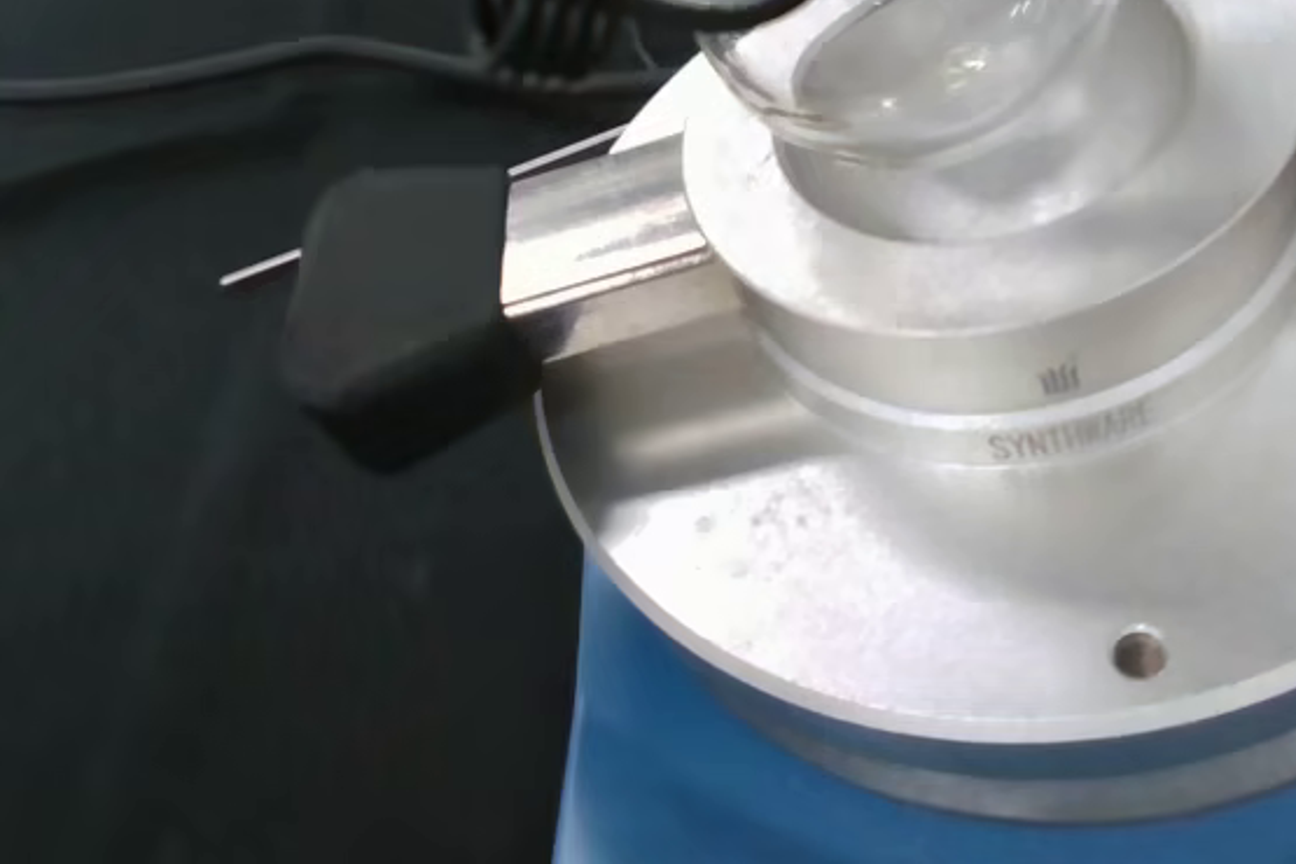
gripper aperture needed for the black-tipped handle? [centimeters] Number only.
2.8
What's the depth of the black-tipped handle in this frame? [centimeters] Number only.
18.1
